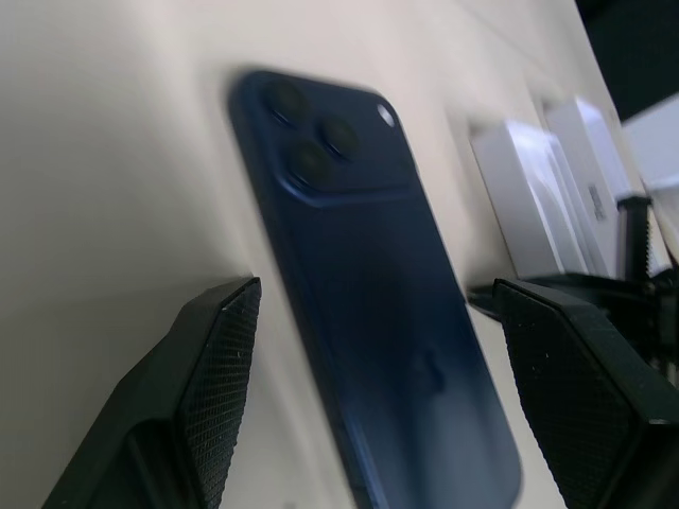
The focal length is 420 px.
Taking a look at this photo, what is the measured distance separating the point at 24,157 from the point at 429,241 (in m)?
0.119

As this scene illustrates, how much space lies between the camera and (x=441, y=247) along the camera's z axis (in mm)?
157

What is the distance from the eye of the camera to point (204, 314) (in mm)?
77

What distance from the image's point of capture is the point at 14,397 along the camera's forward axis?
0.066 m

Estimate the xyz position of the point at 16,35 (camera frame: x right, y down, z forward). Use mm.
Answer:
(-63, -43, 80)

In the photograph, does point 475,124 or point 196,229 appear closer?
point 196,229

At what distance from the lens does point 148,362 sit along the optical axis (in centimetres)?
6.6

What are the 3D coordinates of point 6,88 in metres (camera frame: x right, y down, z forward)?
(-0.062, -0.032, 0.077)

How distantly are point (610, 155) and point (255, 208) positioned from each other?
36.2 cm

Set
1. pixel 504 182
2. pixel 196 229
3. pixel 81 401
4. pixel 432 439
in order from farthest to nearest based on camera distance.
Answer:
pixel 504 182 → pixel 432 439 → pixel 196 229 → pixel 81 401

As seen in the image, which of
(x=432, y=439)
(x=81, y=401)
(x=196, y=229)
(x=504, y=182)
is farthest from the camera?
(x=504, y=182)

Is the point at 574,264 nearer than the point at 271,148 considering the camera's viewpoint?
No

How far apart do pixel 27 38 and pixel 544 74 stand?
0.385 meters

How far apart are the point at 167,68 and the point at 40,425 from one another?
8.2 cm

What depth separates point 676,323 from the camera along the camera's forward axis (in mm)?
162

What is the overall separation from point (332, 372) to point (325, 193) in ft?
0.164

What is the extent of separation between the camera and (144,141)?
93 millimetres

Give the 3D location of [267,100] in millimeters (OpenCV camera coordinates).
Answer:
(-19, -43, 113)

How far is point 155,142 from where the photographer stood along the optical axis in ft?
0.311

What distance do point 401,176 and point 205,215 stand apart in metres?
0.078

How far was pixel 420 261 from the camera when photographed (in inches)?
5.70

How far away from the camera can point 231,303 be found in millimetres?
84

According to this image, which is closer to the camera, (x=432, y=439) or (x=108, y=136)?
(x=108, y=136)
